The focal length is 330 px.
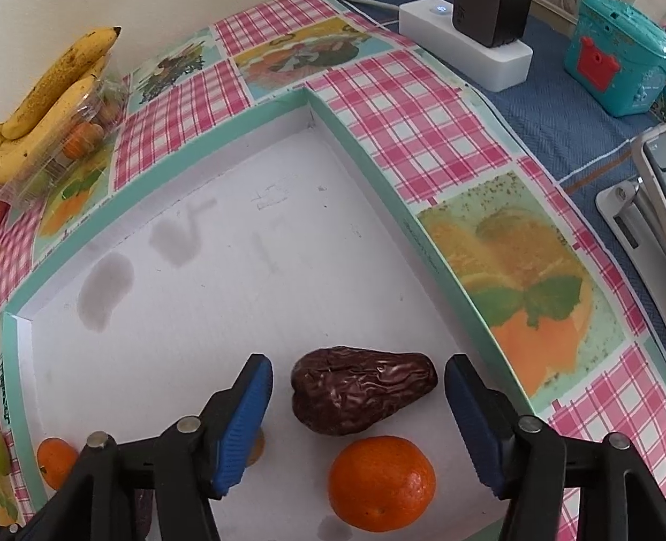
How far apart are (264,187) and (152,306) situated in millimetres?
94

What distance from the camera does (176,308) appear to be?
0.541 feet

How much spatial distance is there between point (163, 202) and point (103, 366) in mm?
110

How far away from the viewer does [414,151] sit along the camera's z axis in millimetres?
180

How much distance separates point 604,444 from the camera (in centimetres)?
5.6

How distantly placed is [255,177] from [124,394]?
0.150m

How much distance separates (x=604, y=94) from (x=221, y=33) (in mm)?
394

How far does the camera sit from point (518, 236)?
0.149 meters

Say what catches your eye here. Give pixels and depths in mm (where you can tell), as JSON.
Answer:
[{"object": "orange", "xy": [381, 484], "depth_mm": 91}, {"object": "phone stand", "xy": [650, 252]}, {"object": "teal box", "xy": [622, 55]}, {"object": "power strip", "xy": [464, 42], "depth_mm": 181}]

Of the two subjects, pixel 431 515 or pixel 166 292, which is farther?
pixel 166 292

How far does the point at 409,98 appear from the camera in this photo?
189mm

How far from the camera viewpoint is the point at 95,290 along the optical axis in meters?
0.183

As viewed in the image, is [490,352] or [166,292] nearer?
[490,352]

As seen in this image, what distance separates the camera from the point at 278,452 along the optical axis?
13.0cm

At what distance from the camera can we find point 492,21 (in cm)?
15.2

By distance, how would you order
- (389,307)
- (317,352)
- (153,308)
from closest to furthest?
1. (317,352)
2. (389,307)
3. (153,308)

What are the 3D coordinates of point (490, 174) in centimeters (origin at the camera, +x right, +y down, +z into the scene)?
(8.8, -5.5, 16.5)

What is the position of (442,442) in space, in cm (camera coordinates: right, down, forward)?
(4.5, 7.2, 11.9)
